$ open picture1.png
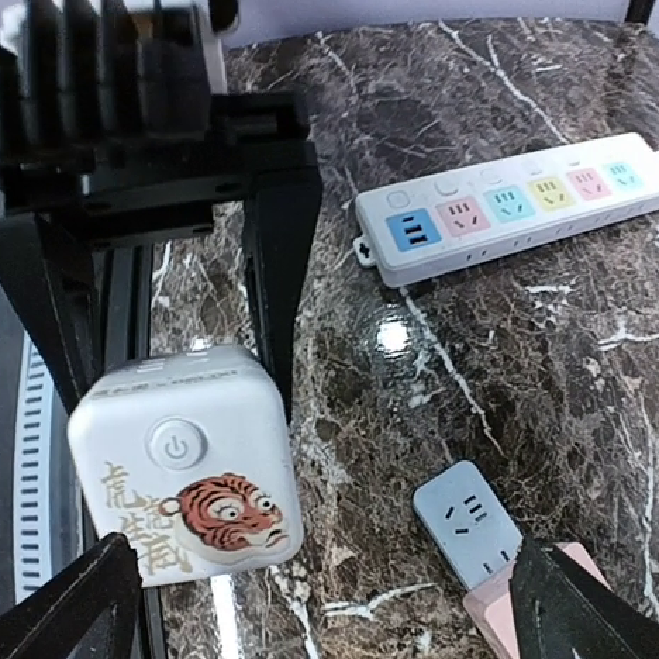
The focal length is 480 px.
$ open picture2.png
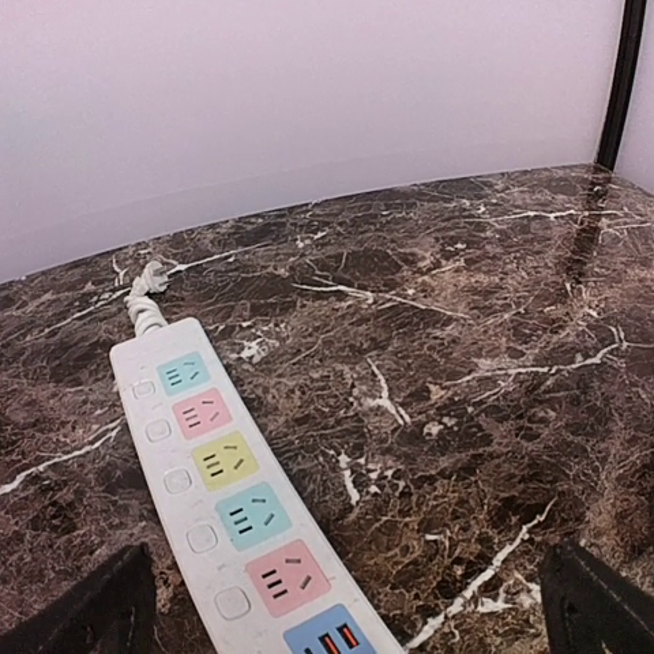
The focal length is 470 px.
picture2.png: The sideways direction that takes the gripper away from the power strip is right.
